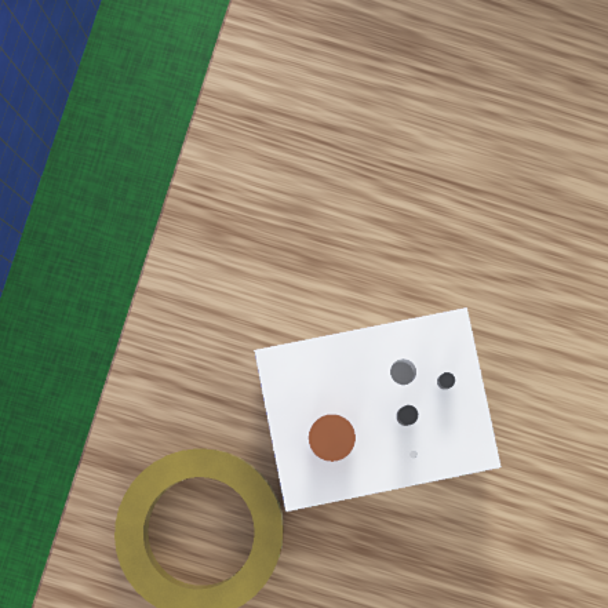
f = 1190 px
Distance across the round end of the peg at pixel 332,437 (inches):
1 inch
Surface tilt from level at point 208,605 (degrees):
0 deg
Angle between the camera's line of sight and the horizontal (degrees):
83 deg
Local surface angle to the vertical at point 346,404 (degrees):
90 deg
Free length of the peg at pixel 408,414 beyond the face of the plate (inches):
1 inch
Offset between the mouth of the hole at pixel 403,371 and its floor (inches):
1 inch
